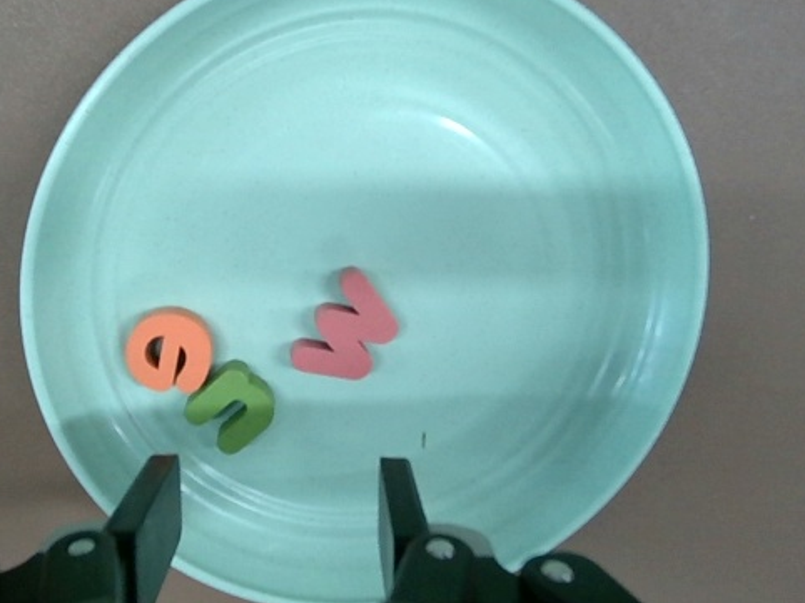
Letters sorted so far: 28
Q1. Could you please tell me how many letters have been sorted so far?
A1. 28 letters

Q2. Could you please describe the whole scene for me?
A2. A round, pale turquoise plate sits on a plain brownish-grey surface, seen from above. On it are three colourful letter-shaped pieces in orange, green and pinkish red, towards the left and middle. Two dark gripper fingers reach in from the bottom edge.

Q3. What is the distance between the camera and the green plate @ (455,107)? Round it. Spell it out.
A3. eight inches

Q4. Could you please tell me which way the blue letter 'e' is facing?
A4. The letter that looks like an 'e' is actually orange, not blue.

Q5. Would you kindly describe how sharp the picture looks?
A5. Slightly soft, but clear enough.

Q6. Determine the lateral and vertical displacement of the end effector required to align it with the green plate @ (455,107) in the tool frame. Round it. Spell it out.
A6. right: two inches, then up: four inches

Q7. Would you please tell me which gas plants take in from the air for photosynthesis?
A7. Carbon dioxide

